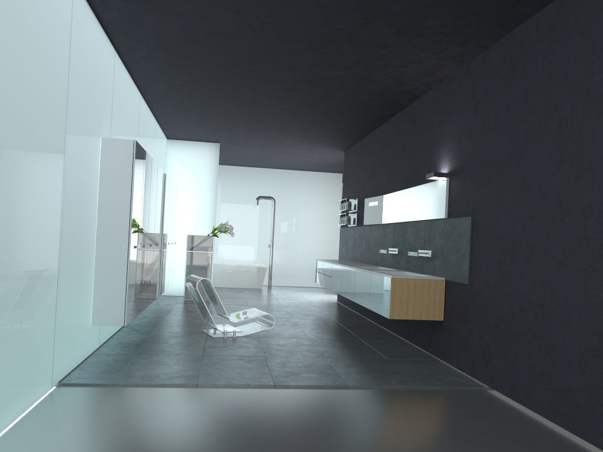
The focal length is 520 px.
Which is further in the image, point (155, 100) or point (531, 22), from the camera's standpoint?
point (155, 100)

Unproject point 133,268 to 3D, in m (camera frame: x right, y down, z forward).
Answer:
(-2.09, 0.39, 6.52)

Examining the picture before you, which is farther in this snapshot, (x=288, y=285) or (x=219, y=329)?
(x=288, y=285)

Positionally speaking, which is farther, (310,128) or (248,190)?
(248,190)

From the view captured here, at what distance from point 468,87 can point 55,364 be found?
18.2 feet

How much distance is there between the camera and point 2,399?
3.70 metres

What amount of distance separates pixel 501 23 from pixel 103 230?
16.1ft

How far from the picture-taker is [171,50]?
259 inches

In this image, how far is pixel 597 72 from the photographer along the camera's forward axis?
417cm

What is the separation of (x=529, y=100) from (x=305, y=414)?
366cm

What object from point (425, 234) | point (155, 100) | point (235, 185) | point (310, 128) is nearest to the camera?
point (425, 234)

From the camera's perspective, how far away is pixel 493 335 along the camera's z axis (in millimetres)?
5565

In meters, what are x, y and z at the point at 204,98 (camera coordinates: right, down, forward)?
(-1.64, -2.33, 8.78)

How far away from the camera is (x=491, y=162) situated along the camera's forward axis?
579 centimetres

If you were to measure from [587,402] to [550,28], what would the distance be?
10.9 feet

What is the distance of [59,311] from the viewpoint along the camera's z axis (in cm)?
492

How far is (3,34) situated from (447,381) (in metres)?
5.17

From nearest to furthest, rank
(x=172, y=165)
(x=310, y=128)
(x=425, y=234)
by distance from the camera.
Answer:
(x=425, y=234) → (x=310, y=128) → (x=172, y=165)

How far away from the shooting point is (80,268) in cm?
557

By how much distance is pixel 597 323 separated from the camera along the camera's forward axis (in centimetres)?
404

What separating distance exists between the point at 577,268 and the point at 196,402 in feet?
11.3

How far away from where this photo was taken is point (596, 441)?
398 cm

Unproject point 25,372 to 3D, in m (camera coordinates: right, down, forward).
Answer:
(-2.18, 1.06, 4.11)
